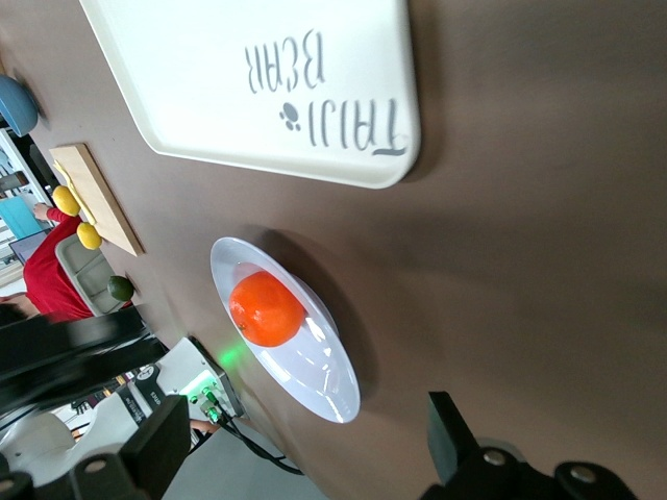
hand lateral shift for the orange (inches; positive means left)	+2.0
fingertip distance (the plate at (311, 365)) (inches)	11.0
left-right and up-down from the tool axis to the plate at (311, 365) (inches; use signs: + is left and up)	(+0.5, -3.7)
